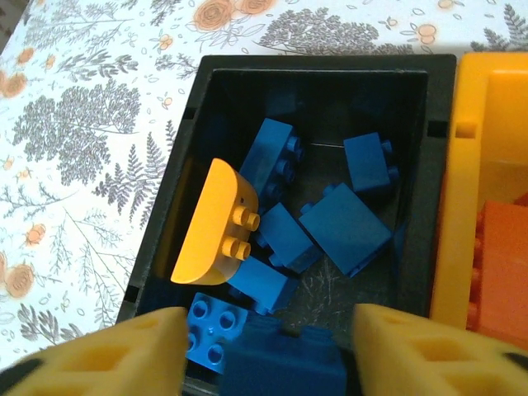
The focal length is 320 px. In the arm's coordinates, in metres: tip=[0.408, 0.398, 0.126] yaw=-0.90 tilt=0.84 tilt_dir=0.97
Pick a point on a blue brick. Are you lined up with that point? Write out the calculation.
Blue brick: pixel (285, 369)
Going straight down, the gripper lands at: (325, 317)
Error right in the picture ≈ 0.005 m (measured in the arm's xy plane; from this camera angle, the point appears left of the landing spot)
Error up in the picture ≈ -0.012 m
Picture right, in the arm's axes = (cos(yaw), sin(yaw)) = (cos(-0.90), sin(-0.90)) = (0.622, -0.783)
Picture up, in the arm's axes = (-sin(yaw), cos(yaw)) = (0.783, 0.622)
Move = error right × picture right + error up × picture up = 0.005 × (0.622, -0.783) + (-0.012) × (0.783, 0.622) = (-0.006, -0.011) m
New position = tip + move = (0.408, 0.398) + (-0.006, -0.011) = (0.402, 0.387) m
Distance to move = √((-0.006)² + (-0.011)²) = 0.013 m
Lined up (within 0.02 m)? 0.013 < 0.02, so yes
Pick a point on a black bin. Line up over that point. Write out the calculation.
Black bin: pixel (313, 66)
Going straight down, the gripper lands at: (325, 317)
Error right in the picture ≈ 0.015 m (measured in the arm's xy plane; from this camera angle, the point appears left of the landing spot)
Error up in the picture ≈ 0.108 m
Picture right, in the arm's axes = (cos(yaw), sin(yaw)) = (cos(-0.90), sin(-0.90)) = (0.622, -0.783)
Picture up, in the arm's axes = (-sin(yaw), cos(yaw)) = (0.783, 0.622)
Move = error right × picture right + error up × picture up = 0.015 × (0.622, -0.783) + 0.108 × (0.783, 0.622) = (0.094, 0.055) m
New position = tip + move = (0.408, 0.398) + (0.094, 0.055) = (0.502, 0.453) m
Distance to move = √(0.094² + 0.055²) = 0.109 m
Lined up already (within 0.02 m)? 0.109 ≥ 0.02, so no
